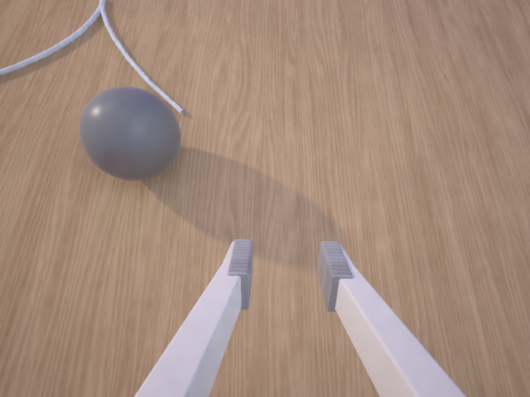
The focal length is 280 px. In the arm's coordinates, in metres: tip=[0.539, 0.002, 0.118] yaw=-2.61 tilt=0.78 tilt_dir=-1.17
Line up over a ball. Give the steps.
Ball: at (129, 133)
Spot straight below the gripper: (264, 274)
Gap right in the image: about -0.093 m
Gap up in the image: about 0.076 m
Image right, in the arm's axes = (cos(yaw), sin(yaw)) = (cos(-2.61), sin(-2.61)) = (-0.862, -0.507)
Image up, in the arm's axes = (-sin(yaw), cos(yaw)) = (0.507, -0.862)
Move = gap right * image right + gap up * image up = -0.093 * (-0.862, -0.507) + 0.076 * (0.507, -0.862) = (0.119, -0.018) m
Target = tip + move = (0.539, 0.002) + (0.119, -0.018) = (0.658, -0.016) m
Length of the move = sqrt(0.119^2 + (-0.018)^2) = 0.120 m
Lined up before moving (within 0.02 m)? 0.120 >= 0.02, so no
